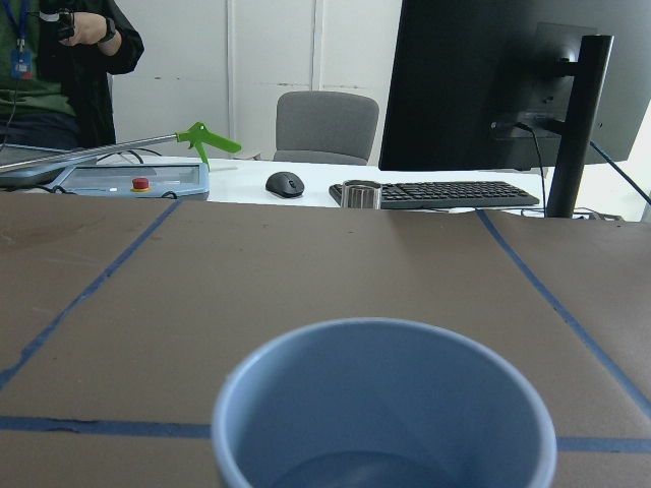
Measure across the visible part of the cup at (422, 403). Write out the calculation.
True span ~ 9.5 cm
Edges: (216, 403), (542, 403)
Span in the image = 542 - 216 = 326 px
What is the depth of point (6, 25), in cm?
140.5
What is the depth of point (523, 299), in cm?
41.8
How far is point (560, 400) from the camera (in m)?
0.295
